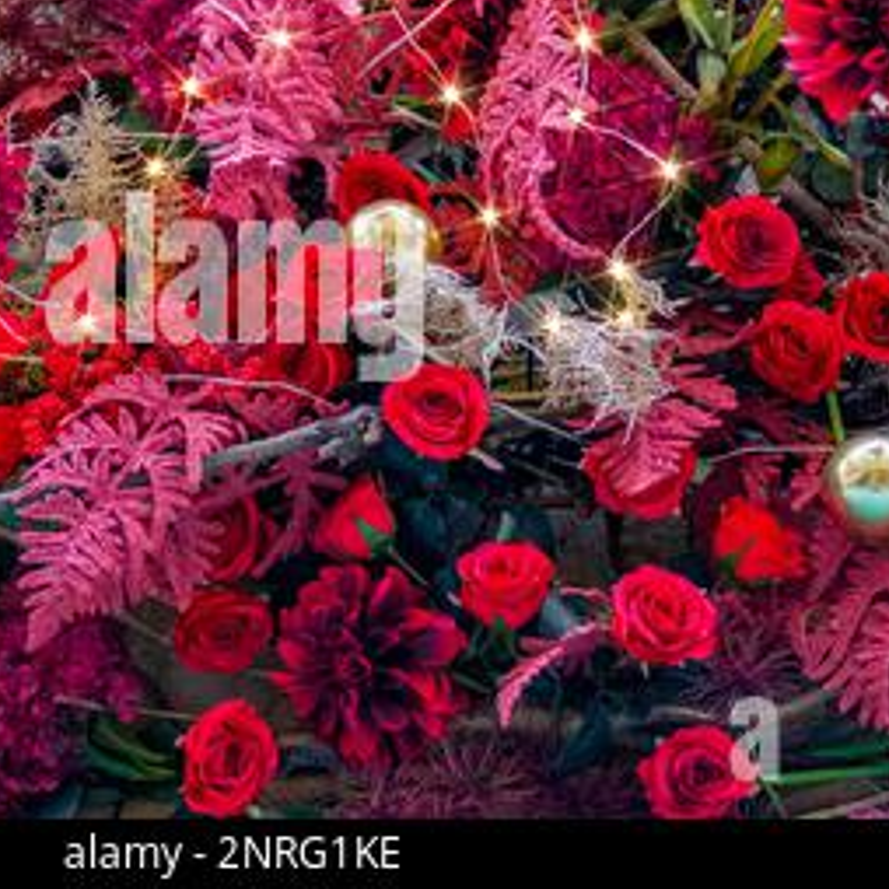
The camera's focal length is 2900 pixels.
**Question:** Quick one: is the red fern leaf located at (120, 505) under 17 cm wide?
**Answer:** yes

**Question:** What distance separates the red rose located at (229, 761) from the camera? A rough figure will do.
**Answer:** Close to 155 cm.

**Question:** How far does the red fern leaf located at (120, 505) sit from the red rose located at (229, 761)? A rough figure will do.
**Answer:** I'd say 15 cm.

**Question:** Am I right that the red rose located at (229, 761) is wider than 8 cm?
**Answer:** no

